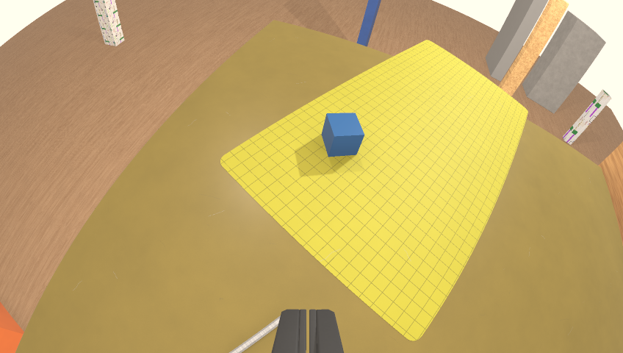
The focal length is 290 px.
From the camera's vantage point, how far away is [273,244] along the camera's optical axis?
0.854ft

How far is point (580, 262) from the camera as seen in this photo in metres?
0.289

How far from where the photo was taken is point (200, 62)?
188.9 cm

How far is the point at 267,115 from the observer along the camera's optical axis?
13.89 inches

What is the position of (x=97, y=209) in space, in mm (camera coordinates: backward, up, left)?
(-247, -34, 224)

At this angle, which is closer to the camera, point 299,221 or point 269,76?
point 299,221

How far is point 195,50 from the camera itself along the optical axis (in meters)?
1.972

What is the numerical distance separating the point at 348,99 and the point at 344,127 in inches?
3.93

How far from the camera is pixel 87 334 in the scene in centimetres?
17.8

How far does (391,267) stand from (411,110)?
238mm

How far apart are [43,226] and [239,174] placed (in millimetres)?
1517

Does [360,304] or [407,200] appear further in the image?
[407,200]

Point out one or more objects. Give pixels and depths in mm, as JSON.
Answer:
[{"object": "block", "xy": [341, 134], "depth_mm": 303}]

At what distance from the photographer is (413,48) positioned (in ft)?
1.719

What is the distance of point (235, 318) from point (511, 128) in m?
0.511

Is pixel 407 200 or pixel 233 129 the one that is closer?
pixel 407 200

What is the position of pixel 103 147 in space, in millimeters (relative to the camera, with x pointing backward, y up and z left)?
(-1364, 165, 1184)

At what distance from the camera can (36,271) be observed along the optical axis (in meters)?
0.908
